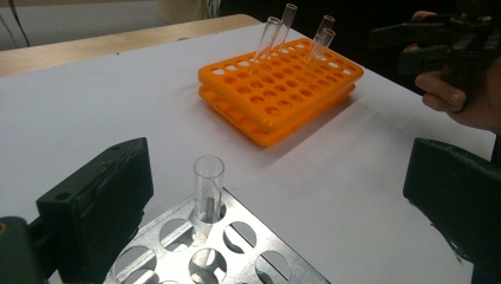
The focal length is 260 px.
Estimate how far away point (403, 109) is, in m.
0.438
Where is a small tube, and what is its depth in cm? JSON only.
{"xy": [273, 24], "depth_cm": 28.0}
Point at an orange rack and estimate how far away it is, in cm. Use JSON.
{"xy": [272, 94], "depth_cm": 30.5}
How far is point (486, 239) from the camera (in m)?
0.067
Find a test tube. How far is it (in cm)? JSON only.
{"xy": [209, 165], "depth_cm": 12.2}
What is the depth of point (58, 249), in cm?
5.6
